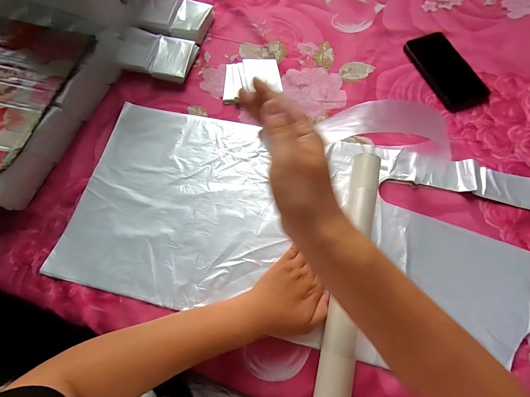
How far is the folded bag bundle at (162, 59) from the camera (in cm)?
47.2
